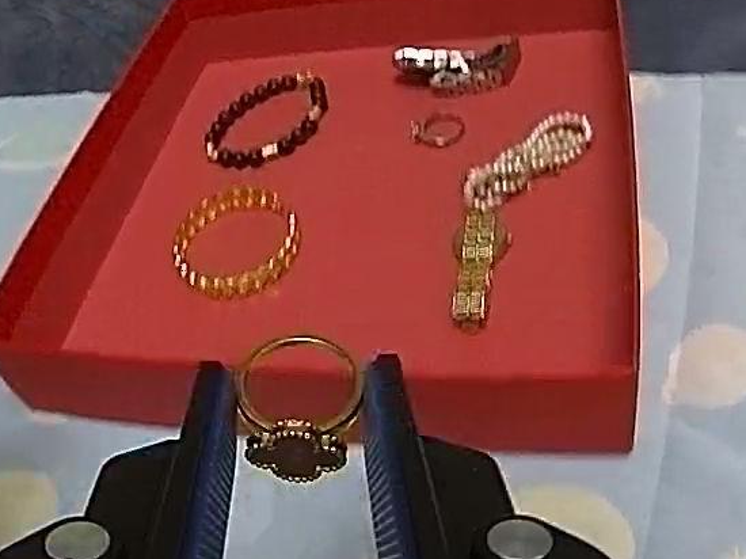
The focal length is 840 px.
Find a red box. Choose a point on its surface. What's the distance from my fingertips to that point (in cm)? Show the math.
Where the fingertips would meet: at (302, 395), depth ≈ 12.9 cm
Red box: at (94, 329), depth ≈ 35.6 cm
Forward = object depth − fingertip depth = 35.6 − 12.9 = 22.7 cm
Right of the fingertips ≈ -9.0 cm
Down from the fingertips ≈ 3.6 cm
Distance = √(forward² + right² + down²) = √(22.7² + (-9.0)² + 3.6²) = 24.7 cm
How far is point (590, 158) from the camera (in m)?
0.344
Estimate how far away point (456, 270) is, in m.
0.322
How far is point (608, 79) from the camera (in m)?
0.376
